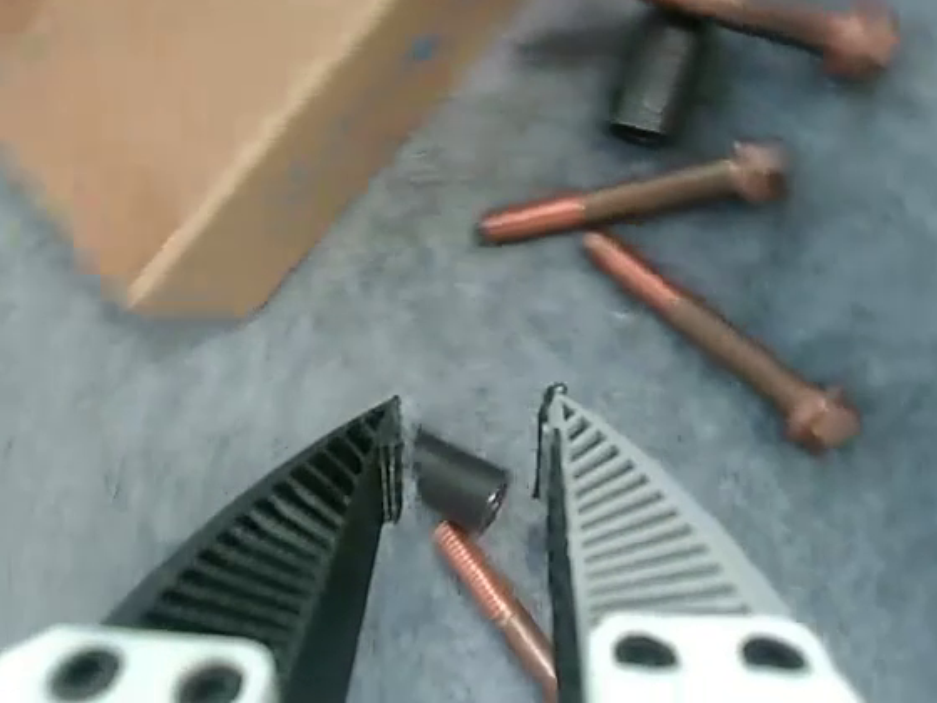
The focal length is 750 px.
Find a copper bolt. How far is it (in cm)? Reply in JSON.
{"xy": [494, 596], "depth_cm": 19.5}
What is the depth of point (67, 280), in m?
0.262
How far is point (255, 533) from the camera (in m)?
0.096
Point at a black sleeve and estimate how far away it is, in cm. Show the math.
Position in the image: (464, 479)
Endpoints: (437, 510), (467, 450)
Apparent size = √((467 − 437)² + (510 − 450)²) = 67 px
Real size ≈ 1.8 cm
Depth = focal length × real size ÷ apparent size = 750 × 1.8 ÷ 67 = 20.1 cm
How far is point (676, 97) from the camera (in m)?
0.181
